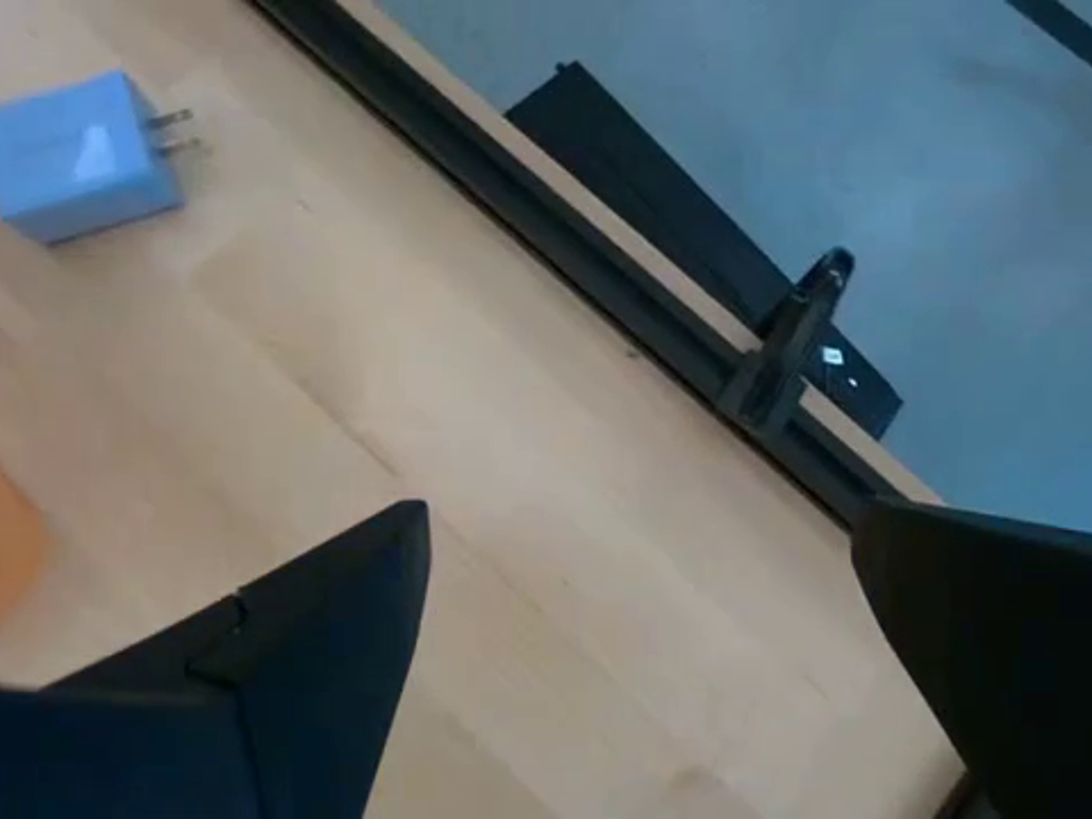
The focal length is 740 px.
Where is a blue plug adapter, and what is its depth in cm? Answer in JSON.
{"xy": [71, 151], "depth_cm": 26.4}
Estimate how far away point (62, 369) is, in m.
0.275
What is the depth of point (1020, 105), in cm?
130.8
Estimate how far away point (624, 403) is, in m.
0.288
